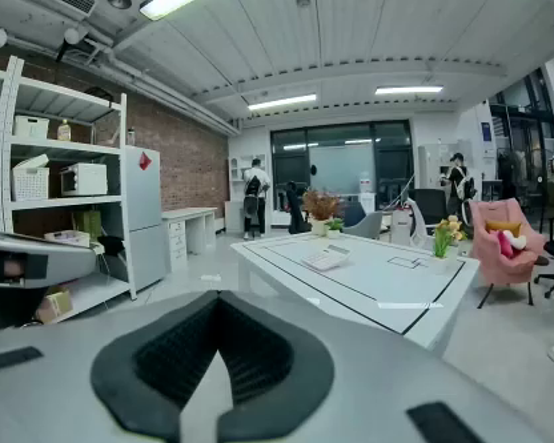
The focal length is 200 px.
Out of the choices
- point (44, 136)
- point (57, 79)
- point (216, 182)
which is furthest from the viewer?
point (216, 182)

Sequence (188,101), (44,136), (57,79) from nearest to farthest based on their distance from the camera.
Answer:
1. (44,136)
2. (57,79)
3. (188,101)

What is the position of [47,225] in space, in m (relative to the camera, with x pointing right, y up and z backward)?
(-2.055, -0.124, -1.094)

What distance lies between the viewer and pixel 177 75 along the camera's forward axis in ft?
7.590

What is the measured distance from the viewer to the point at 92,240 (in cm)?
129.3

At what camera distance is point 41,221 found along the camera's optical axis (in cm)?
103.8

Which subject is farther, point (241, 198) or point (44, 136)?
point (241, 198)

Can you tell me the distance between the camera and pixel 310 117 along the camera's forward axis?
4482 millimetres

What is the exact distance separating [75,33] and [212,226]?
10.398 feet

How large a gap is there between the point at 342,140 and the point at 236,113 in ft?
8.545

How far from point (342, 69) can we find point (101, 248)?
3734 mm

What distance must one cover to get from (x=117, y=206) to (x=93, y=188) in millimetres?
352

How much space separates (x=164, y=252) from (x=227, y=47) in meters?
2.682

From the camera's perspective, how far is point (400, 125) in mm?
4259

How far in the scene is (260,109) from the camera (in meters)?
4.244

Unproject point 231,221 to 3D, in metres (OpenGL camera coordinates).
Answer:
(-1.079, -0.011, -4.717)

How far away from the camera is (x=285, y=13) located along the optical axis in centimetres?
150.1

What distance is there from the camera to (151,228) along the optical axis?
1817 millimetres

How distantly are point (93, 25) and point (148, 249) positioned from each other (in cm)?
252.6

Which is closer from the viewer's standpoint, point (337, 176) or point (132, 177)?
point (132, 177)

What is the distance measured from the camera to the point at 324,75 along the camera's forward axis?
2.645 m

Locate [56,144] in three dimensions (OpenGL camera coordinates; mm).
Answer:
(-1483, 501, -781)

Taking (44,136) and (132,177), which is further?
(132,177)
